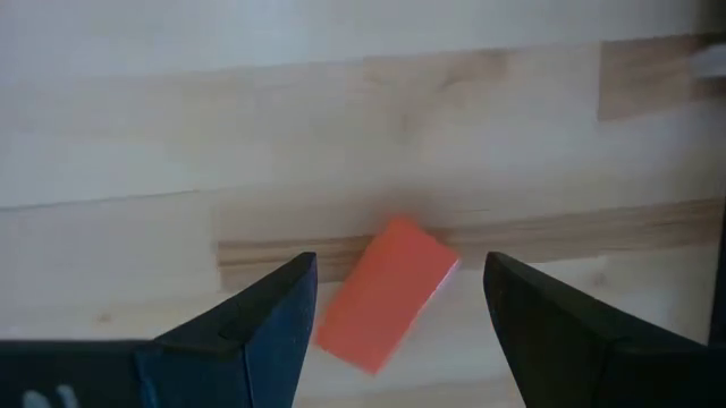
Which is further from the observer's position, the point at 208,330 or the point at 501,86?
the point at 501,86

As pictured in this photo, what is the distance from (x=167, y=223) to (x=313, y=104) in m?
0.075

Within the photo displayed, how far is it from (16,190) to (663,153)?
261mm

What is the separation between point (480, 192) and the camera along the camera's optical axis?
153 millimetres

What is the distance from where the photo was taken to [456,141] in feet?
0.485

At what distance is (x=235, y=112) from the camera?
0.456 feet

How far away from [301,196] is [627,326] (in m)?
0.114

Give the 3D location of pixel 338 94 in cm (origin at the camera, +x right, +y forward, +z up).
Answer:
(-1.1, 14.0, 4.3)

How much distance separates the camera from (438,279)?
0.470ft

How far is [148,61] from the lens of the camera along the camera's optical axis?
0.133 m

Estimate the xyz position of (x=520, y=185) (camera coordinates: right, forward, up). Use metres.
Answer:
(0.064, 0.154, 0.009)

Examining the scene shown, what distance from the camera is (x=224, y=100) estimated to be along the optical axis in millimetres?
138

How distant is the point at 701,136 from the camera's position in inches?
6.10

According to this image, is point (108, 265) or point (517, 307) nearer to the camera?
point (517, 307)

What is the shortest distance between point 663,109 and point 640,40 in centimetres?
3.0

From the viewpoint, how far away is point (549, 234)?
159 millimetres

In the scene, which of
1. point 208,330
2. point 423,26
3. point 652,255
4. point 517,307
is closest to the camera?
point 208,330

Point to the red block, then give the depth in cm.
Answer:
(387,294), 14.2 cm
